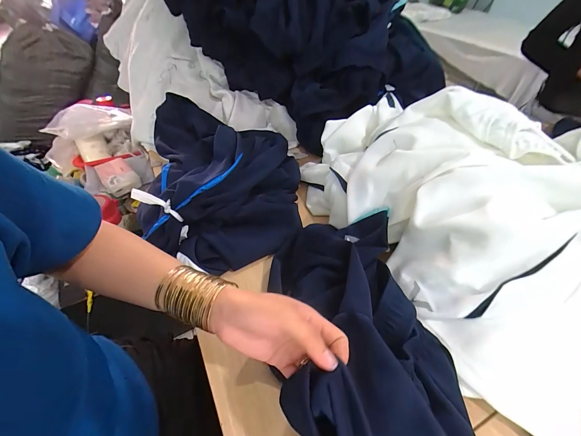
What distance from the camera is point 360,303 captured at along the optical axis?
0.322 m

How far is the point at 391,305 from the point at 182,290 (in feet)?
0.817

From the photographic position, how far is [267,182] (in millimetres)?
526

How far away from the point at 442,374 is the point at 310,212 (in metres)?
0.337

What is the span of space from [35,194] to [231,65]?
656 millimetres

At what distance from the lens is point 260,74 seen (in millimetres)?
692

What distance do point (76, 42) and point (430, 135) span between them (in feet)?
7.359

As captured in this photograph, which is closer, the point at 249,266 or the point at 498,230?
the point at 498,230

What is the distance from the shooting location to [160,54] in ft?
2.714

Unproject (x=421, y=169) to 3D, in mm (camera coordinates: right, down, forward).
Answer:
(193, -72, 410)

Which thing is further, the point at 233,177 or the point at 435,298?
the point at 233,177

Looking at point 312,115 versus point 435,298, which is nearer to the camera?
point 435,298

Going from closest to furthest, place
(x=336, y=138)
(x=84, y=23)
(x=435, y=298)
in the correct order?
1. (x=435, y=298)
2. (x=336, y=138)
3. (x=84, y=23)

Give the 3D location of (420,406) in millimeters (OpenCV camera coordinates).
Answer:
(126, 182, 269)

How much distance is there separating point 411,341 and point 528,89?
5.599ft

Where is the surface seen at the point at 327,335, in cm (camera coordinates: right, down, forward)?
(3.4, 10.9, 25.9)

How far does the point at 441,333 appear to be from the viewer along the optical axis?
14.46 inches

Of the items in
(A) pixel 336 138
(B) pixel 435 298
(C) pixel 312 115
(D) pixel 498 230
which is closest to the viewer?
(D) pixel 498 230

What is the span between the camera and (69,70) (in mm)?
1745

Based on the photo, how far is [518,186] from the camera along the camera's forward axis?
0.348 metres

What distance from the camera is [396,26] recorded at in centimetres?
73.2

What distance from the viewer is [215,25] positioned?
0.661 m

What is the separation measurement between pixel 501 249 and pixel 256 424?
353 mm
